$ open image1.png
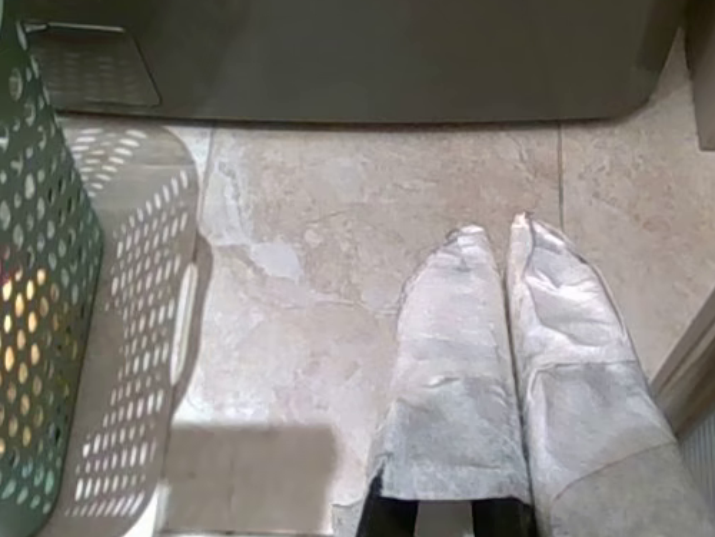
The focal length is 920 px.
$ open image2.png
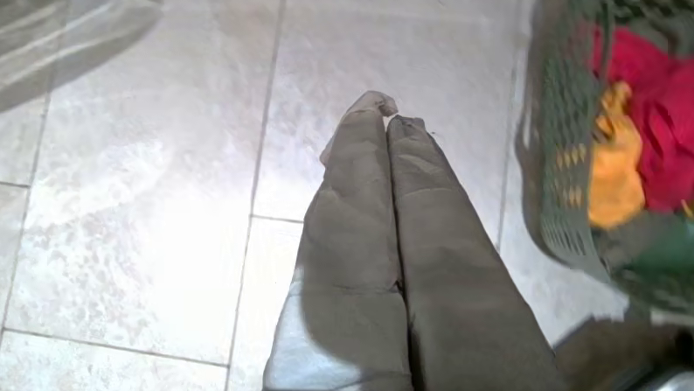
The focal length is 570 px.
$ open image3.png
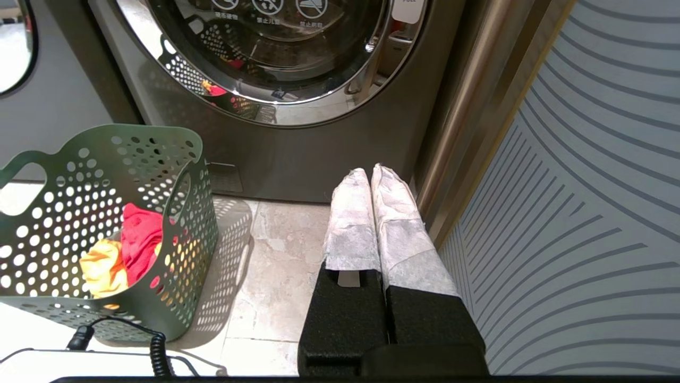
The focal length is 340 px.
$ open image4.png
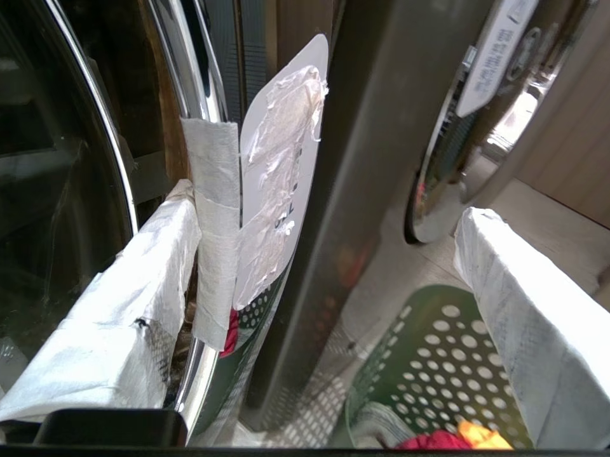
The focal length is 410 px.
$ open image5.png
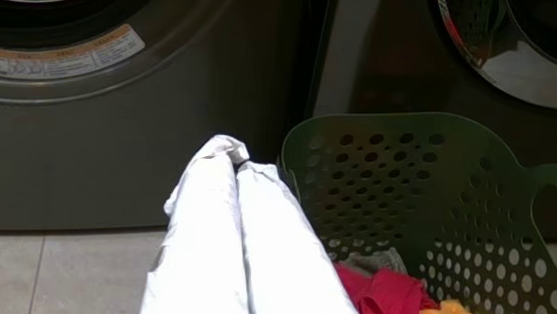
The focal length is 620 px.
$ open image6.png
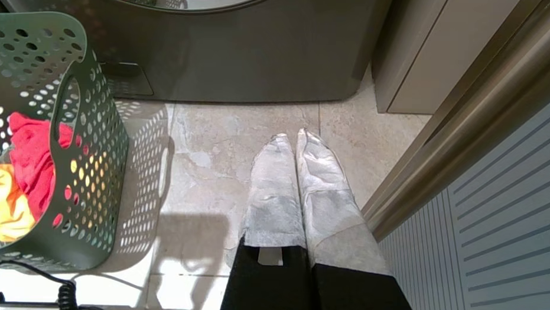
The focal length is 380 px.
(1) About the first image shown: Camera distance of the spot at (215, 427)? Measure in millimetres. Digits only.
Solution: 757
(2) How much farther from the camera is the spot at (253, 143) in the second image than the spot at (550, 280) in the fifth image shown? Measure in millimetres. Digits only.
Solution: 116
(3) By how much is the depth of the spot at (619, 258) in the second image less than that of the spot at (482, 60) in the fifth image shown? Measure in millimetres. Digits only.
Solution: 125
